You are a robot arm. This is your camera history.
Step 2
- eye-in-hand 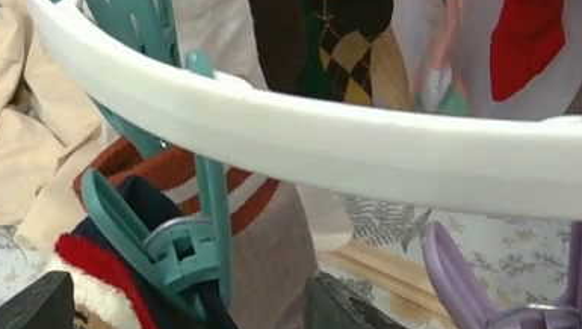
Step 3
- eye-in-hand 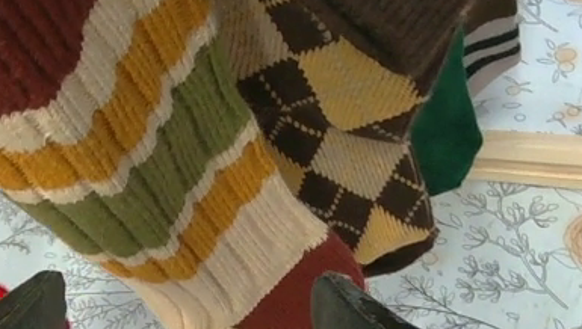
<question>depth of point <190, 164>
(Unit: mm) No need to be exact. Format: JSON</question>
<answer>{"estimate_mm": 150}</answer>
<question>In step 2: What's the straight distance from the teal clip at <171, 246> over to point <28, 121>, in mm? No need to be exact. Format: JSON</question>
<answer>{"estimate_mm": 699}</answer>
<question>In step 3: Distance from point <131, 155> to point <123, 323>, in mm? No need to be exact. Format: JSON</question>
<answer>{"estimate_mm": 349}</answer>
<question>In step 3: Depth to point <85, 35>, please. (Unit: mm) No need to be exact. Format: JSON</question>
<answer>{"estimate_mm": 110}</answer>
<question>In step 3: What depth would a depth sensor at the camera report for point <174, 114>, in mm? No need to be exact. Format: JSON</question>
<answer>{"estimate_mm": 140}</answer>
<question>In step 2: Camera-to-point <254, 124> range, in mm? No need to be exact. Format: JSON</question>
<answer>{"estimate_mm": 103}</answer>
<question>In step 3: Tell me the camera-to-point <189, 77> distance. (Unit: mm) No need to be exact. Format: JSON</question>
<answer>{"estimate_mm": 139}</answer>
